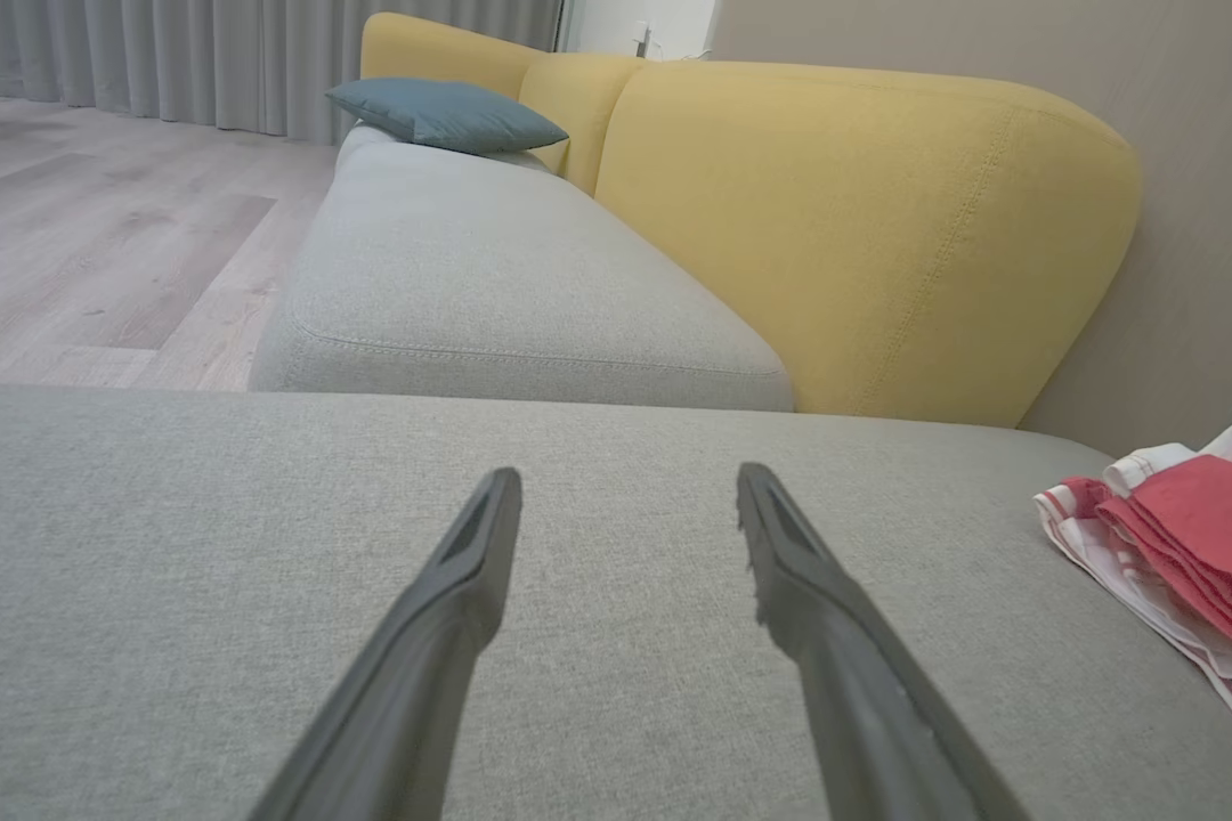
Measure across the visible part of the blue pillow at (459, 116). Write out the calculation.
Real size ~ 65.2 cm
Endpoints: (327, 94), (567, 134)
Apparent size = sqrt((567 - 327)**2 + (134 - 94)**2) = 243 px
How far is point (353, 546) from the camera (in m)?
0.21
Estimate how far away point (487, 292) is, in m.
0.55
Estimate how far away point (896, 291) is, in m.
0.59
